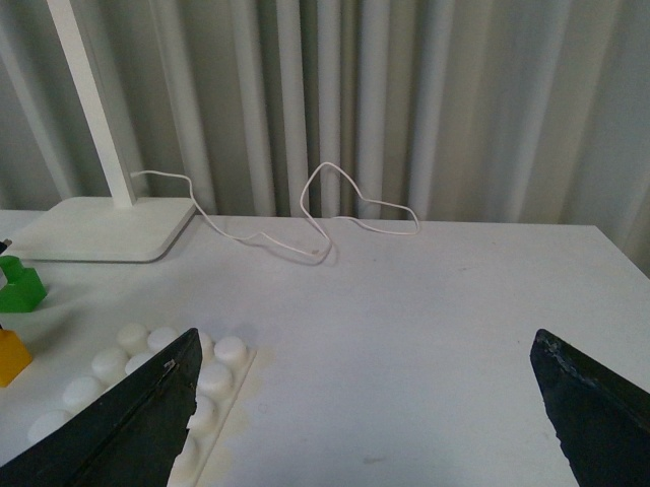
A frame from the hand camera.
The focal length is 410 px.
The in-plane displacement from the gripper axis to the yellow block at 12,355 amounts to 28.0 centimetres left and 18.5 centimetres down.
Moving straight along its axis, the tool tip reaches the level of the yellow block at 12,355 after 17.8 centimetres.
